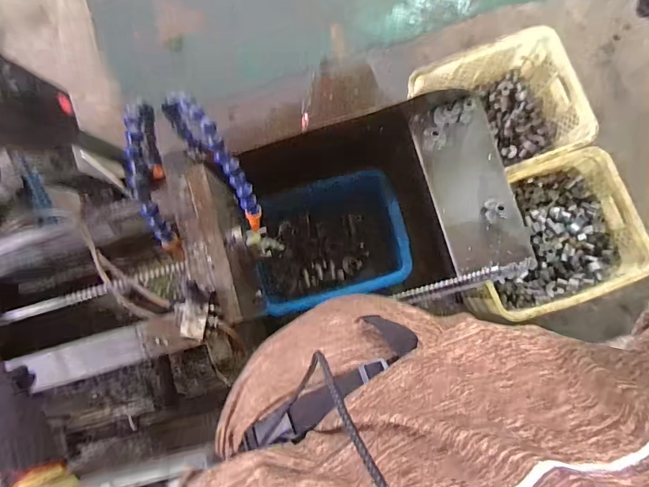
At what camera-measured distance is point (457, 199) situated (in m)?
0.806

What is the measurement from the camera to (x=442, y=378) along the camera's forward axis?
1.049 ft

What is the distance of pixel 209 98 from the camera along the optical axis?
157.5 cm

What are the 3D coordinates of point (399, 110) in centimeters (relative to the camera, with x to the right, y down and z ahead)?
(14.7, -26.1, 81.5)

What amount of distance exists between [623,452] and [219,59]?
1.708 m

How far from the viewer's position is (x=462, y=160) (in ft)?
2.670

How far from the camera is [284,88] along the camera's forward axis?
161.0 centimetres

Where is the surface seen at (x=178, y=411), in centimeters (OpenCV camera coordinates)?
(-28.9, 33.4, 82.7)

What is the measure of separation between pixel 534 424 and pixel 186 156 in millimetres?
583

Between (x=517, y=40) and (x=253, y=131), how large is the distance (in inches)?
37.15

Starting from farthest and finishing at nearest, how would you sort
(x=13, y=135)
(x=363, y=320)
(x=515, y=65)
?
(x=515, y=65)
(x=13, y=135)
(x=363, y=320)

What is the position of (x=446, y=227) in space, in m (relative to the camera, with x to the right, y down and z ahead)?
(0.234, -0.031, 0.799)

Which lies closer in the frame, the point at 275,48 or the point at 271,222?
the point at 271,222

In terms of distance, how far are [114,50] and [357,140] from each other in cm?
142.2

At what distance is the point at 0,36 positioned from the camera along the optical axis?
1802mm

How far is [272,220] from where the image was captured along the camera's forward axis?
2.965ft

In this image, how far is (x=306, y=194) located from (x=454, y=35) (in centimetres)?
108.1

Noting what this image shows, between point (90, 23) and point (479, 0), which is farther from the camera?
point (90, 23)

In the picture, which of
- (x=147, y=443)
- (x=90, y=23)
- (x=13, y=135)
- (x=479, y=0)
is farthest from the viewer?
(x=90, y=23)

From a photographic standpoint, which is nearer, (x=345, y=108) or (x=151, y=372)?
(x=151, y=372)

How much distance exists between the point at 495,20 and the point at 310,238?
3.937 feet

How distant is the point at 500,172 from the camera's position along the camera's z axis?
81.4 centimetres

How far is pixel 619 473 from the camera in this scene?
217 mm
